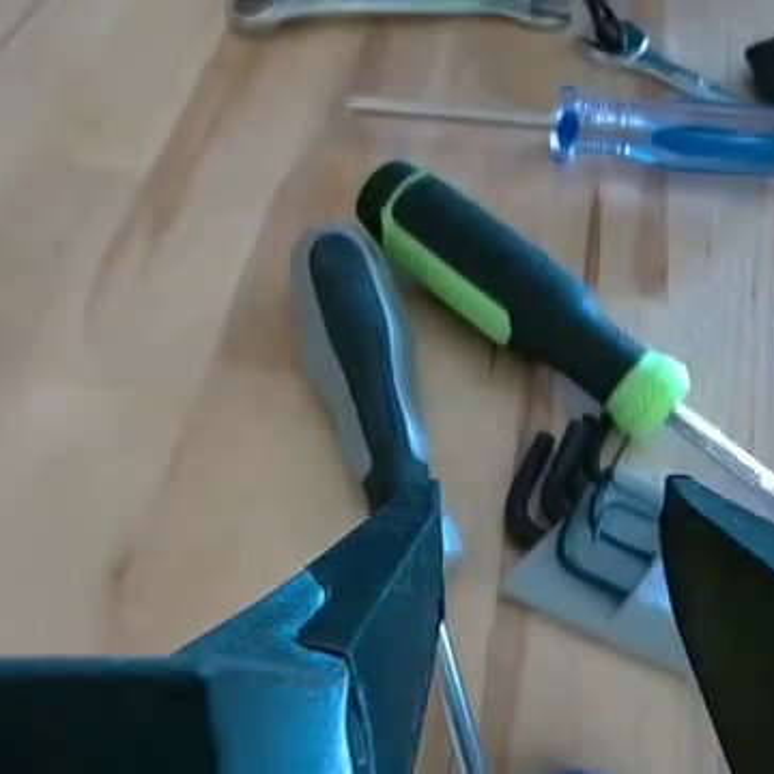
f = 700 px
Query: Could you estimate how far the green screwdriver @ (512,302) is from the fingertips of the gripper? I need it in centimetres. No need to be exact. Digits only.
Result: 9
